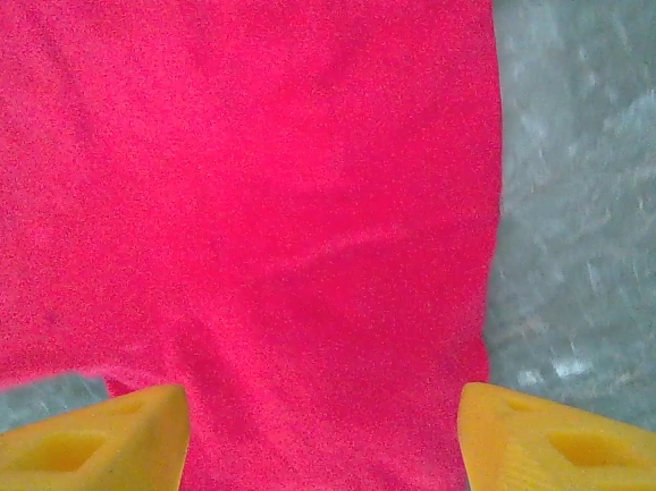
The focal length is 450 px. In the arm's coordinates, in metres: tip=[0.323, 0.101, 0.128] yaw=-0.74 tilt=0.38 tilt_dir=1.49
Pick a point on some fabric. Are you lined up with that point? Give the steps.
Fabric: pixel (227, 187)
Spot straight below the gripper: (380, 282)
Error right in the picture ≈ -0.069 m
Error up in the picture ≈ 0.041 m
Picture right, in the arm's axes = (cos(yaw), sin(yaw)) = (cos(-0.74), sin(-0.74)) = (0.738, -0.674)
Picture up, in the arm's axes = (-sin(yaw), cos(yaw)) = (0.674, 0.738)
Move = error right * picture right + error up * picture up = -0.069 * (0.738, -0.674) + 0.041 * (0.674, 0.738) = (-0.023, 0.077) m
New position = tip + move = (0.323, 0.101) + (-0.023, 0.077) = (0.300, 0.178) m
Length of the move = sqrt((-0.023)^2 + 0.077^2) = 0.080 m
Lined up (within 0.02 m)? 0.080 >= 0.02, so no
